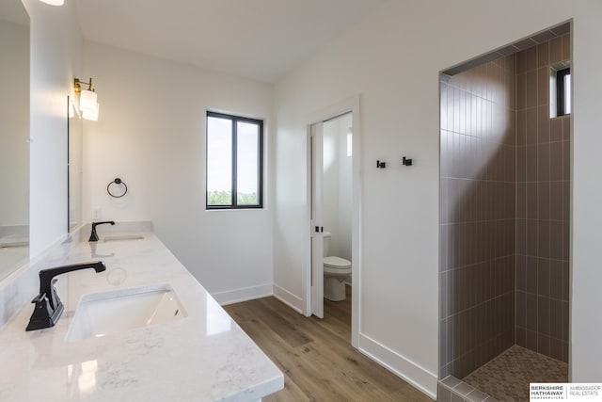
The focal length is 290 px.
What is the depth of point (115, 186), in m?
2.846
